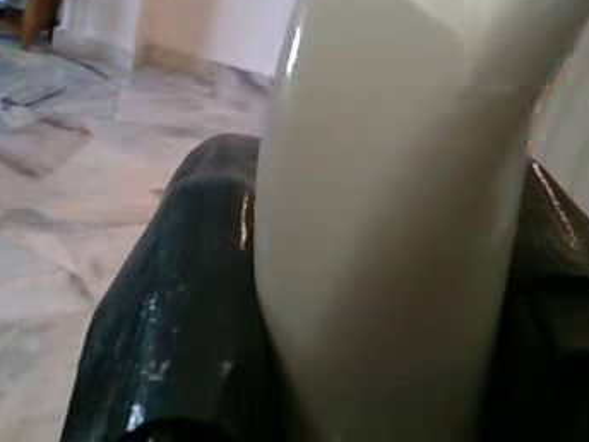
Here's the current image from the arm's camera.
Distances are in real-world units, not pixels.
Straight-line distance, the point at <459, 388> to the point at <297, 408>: 0.6 in.
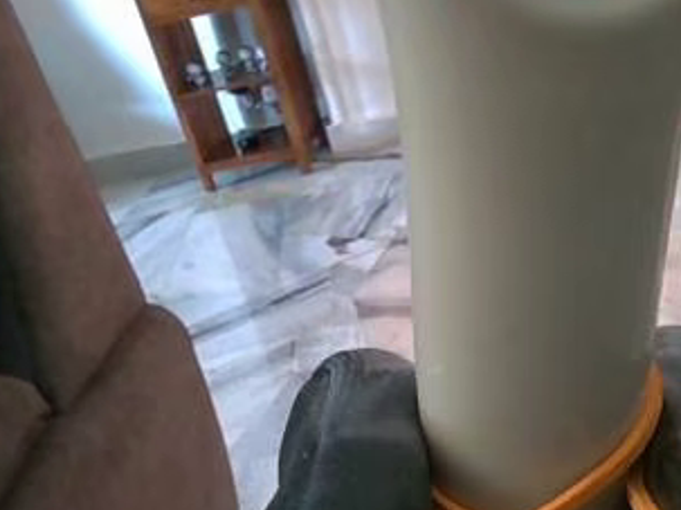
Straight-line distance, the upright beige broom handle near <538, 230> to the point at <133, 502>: 33.1 in.
